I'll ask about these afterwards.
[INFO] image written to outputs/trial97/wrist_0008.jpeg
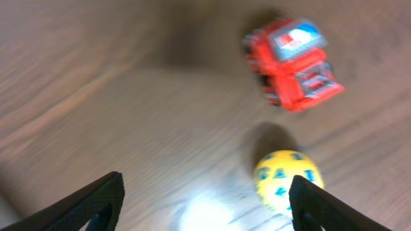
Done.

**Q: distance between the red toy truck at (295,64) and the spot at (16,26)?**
34.9cm

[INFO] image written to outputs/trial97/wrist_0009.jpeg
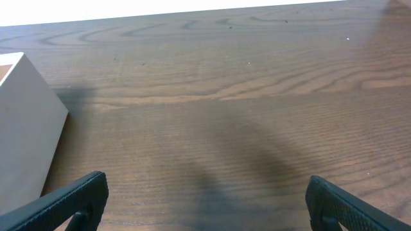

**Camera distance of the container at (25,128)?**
21.1cm

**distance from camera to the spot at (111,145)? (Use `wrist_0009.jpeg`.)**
26.9cm

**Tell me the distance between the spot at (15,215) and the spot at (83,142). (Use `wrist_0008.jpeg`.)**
13.1cm

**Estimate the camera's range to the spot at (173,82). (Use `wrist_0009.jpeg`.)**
35.1cm

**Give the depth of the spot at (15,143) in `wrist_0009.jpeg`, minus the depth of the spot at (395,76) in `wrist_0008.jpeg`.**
-5.2cm

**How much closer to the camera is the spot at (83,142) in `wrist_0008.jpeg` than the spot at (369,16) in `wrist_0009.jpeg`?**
21.8cm

